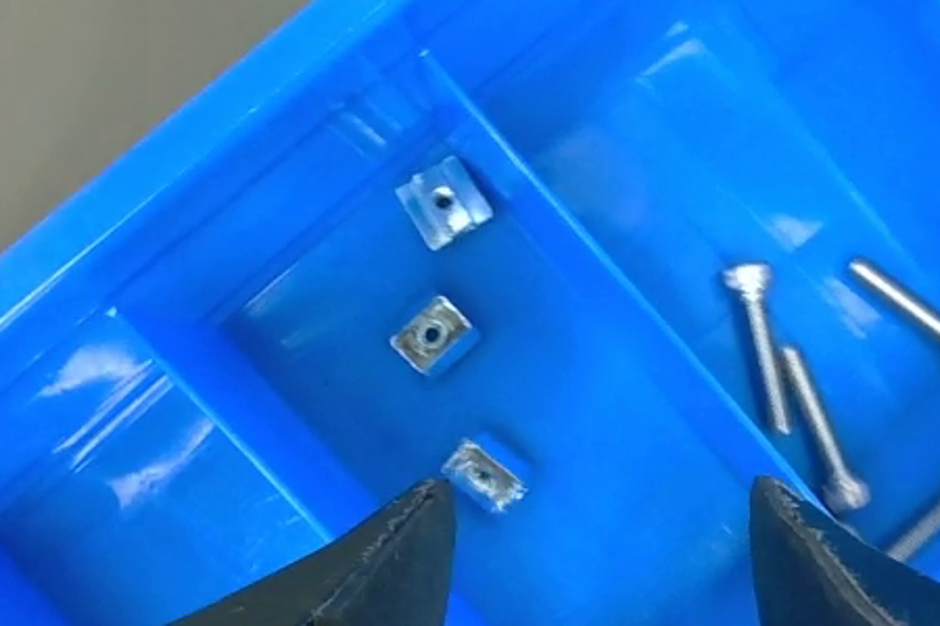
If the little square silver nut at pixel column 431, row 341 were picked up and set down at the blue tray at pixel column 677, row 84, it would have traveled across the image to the right.
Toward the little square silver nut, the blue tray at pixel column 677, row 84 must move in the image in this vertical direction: down.
